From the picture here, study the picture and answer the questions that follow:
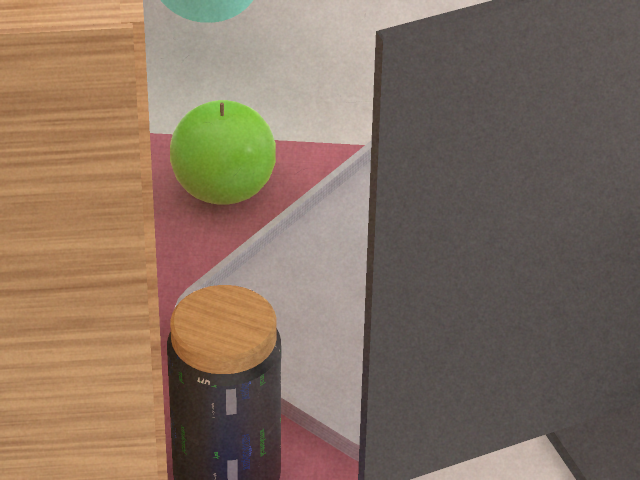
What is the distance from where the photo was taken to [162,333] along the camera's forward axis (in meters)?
1.45

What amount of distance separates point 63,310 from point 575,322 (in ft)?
0.95

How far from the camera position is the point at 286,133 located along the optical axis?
1.60m

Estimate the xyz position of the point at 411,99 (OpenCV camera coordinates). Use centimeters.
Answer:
(4.4, -6.7, 105.8)

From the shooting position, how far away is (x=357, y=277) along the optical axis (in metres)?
1.48

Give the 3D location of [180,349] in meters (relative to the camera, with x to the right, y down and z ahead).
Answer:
(-0.079, 0.062, 1.255)

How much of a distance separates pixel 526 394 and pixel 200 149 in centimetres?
34.7

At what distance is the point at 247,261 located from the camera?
1.49 m

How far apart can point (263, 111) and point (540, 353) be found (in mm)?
444

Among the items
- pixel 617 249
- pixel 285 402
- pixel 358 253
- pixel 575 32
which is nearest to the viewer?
pixel 575 32

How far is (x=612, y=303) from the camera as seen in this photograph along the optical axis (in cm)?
122.9

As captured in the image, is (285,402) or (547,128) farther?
(285,402)

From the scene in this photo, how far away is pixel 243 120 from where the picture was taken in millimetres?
1504

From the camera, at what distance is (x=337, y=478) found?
136.0 centimetres

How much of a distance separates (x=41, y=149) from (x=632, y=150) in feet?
1.02

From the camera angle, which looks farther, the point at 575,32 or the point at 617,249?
the point at 617,249

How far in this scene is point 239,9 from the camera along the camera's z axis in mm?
1600

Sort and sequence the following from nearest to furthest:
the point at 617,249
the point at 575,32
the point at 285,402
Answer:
1. the point at 575,32
2. the point at 617,249
3. the point at 285,402

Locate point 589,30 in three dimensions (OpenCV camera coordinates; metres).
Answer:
(0.131, -0.102, 1.078)

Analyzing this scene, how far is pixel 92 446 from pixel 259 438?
12.5 cm

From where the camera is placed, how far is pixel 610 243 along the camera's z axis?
1.19 m

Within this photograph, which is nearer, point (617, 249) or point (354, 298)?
point (617, 249)

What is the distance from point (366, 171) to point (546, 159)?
1.453ft
